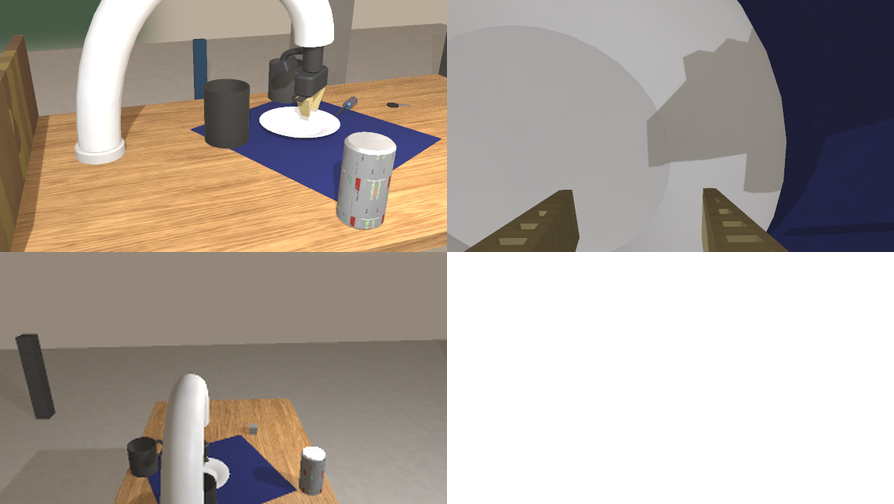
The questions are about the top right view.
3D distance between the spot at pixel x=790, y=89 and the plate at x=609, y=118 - 0.063 m.
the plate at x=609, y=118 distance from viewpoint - 0.106 m.
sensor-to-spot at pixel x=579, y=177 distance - 0.114 m.
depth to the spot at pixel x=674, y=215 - 0.119 m.
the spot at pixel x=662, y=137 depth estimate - 0.109 m.
